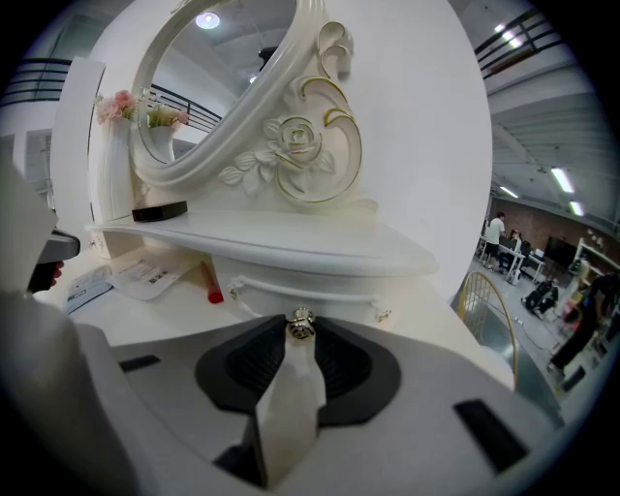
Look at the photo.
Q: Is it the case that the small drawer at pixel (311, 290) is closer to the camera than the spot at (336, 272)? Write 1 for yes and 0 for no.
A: 0
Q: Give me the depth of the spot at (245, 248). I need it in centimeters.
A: 8.6 centimeters
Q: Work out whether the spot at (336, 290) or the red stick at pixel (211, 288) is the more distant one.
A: The red stick at pixel (211, 288)
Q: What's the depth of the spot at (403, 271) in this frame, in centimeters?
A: 7.8 centimeters
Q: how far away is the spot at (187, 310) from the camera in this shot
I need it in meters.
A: 0.134 meters
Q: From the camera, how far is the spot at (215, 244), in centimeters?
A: 9.1 centimeters
